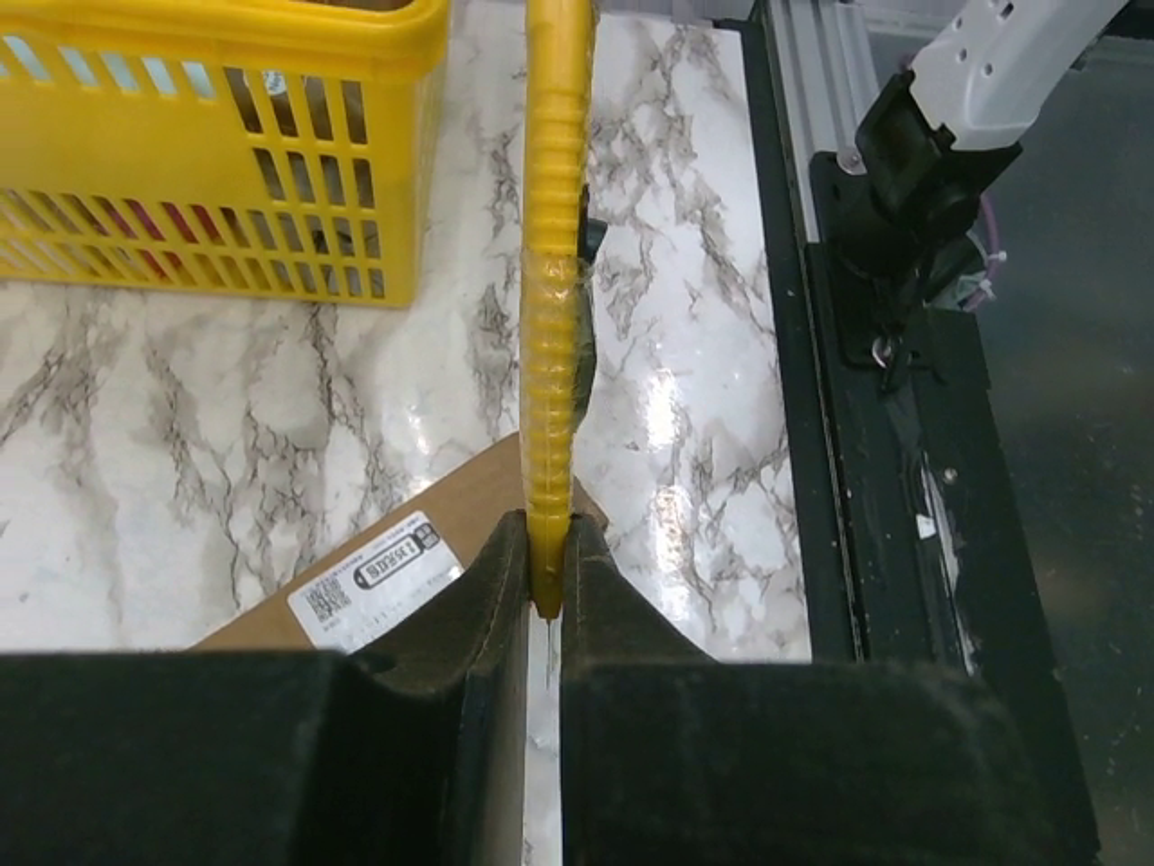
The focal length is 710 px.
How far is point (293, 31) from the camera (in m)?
0.25
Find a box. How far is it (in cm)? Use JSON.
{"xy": [462, 506], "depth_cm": 35.9}
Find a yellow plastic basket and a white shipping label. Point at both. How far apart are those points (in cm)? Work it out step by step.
Yellow plastic basket: pixel (199, 145), depth ≈ 32.4 cm
White shipping label: pixel (374, 587), depth ≈ 33.8 cm
Offset across the image ≈ 22.1 cm
Depth offset = 33.8 - 32.4 = 1.4 cm
Distance = √(offset across the image² + depth offset²) = √(22.1² + 1.4²) = 22.1 cm
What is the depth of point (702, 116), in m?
0.59
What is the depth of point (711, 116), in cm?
59.6
